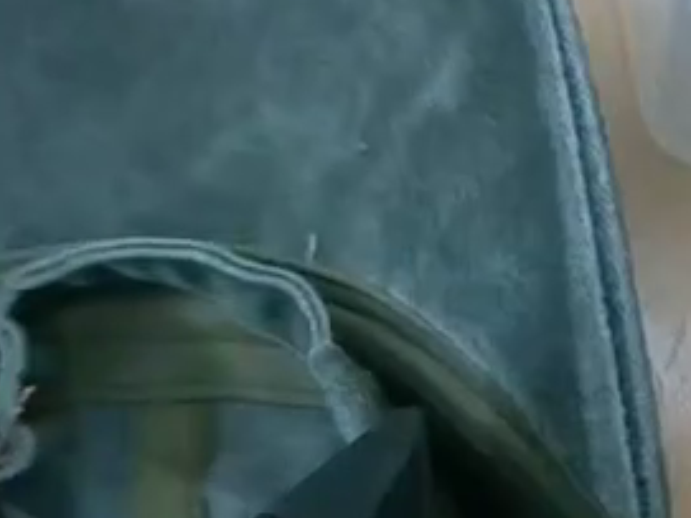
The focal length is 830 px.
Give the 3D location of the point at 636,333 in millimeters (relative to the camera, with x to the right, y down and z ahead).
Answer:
(37, 10, 101)

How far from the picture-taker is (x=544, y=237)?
10.9cm

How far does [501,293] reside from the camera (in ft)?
0.369

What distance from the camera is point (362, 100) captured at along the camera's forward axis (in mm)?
138

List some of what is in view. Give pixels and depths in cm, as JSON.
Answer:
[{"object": "olive-green hat", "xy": [191, 125], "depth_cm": 15.7}]

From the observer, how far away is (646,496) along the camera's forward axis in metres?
0.096

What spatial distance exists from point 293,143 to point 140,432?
56mm

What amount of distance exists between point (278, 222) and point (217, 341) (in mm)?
23

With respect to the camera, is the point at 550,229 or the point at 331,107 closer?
the point at 550,229

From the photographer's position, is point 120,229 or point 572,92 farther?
point 120,229

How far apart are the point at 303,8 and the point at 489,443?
84mm

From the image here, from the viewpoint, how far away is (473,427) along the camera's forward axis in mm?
108

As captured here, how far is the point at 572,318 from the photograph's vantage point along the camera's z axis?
104 millimetres

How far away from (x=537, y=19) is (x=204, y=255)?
64 mm

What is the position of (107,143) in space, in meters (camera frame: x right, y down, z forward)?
(-0.042, -0.021, 0.160)

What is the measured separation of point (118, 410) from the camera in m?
0.150

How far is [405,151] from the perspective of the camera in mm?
130
